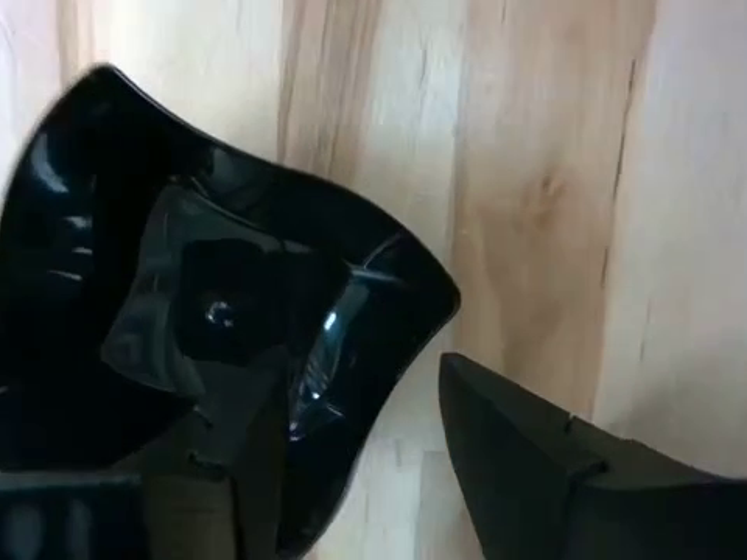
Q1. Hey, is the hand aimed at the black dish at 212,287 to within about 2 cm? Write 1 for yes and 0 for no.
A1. 0

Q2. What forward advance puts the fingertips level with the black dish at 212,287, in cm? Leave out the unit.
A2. 1.7

